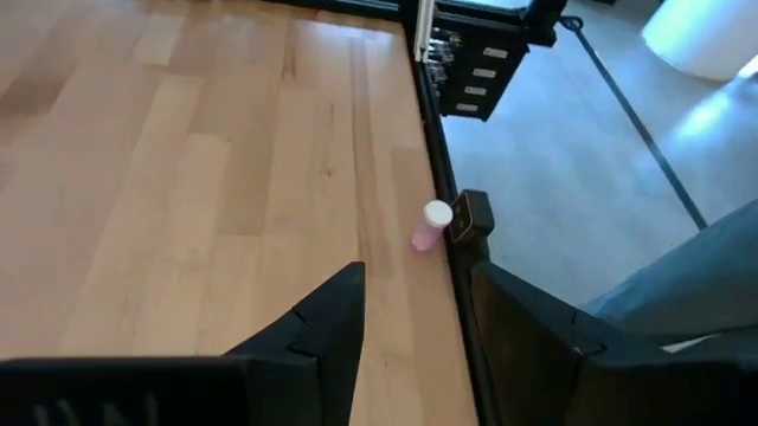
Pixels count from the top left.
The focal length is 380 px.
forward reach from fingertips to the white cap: 0.245m
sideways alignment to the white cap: Right: 0.042m
